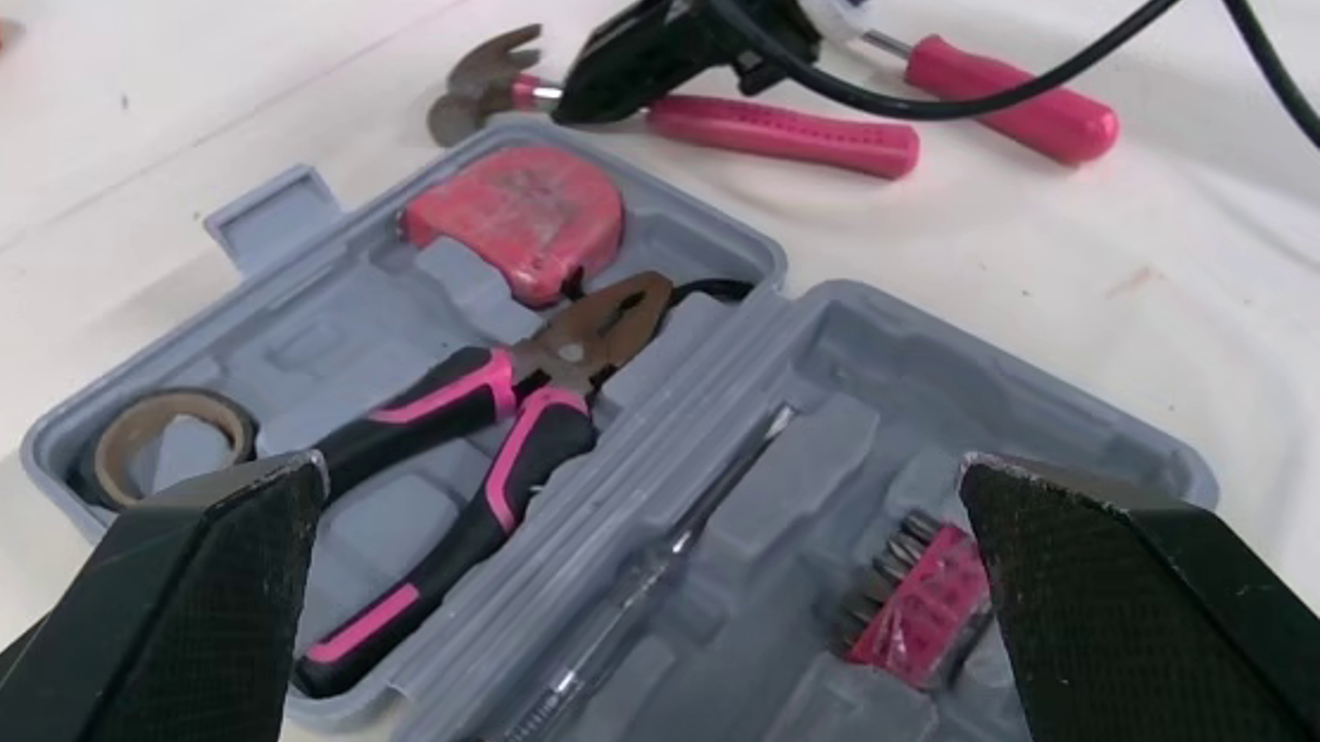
<question>To keep the red tape measure from colliding with the tape roll, which sideways direction in the image should it not be moved, right or left?</question>
<answer>left</answer>
<question>To reach the tape roll starting at the pink-handled screwdriver @ (1066,124), which would be the wrong way to move in the image, left or right?</question>
<answer>right</answer>
<question>If the image is read out row by row starting from the top, is the tape roll reached after the red tape measure?</question>
<answer>yes</answer>
<question>The pink-handled screwdriver @ (1066,124) would end up on which side, left or right, if the picture were turned through 180°?</question>
<answer>left</answer>
